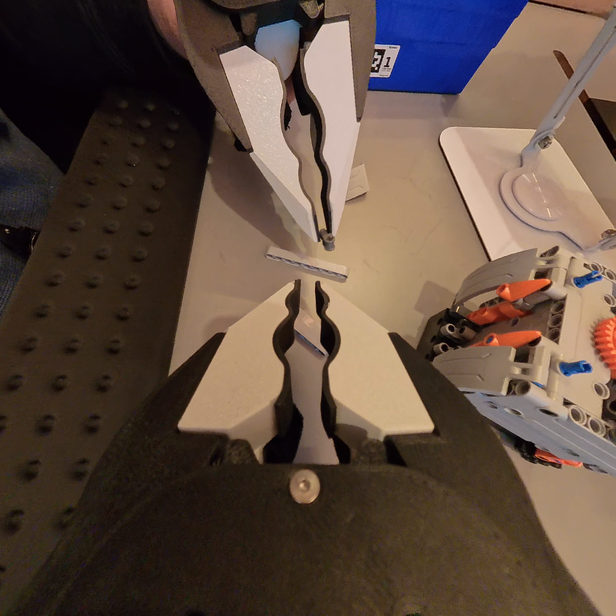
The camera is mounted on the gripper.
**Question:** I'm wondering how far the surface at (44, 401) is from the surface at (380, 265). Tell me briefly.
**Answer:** It's about 24.6cm.

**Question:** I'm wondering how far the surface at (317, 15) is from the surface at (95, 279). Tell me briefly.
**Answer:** It's about 19.4cm.

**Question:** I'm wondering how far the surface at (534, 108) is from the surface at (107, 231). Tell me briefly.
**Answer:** It's about 53.3cm.

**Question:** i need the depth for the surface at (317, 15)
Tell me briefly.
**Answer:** I'd say 12.0cm.

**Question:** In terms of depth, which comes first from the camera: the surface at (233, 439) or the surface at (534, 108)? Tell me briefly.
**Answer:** The surface at (233, 439) is nearer the lens.

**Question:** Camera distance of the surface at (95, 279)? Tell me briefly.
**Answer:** Depth: 17.2cm.

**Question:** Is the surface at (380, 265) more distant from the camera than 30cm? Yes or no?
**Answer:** no

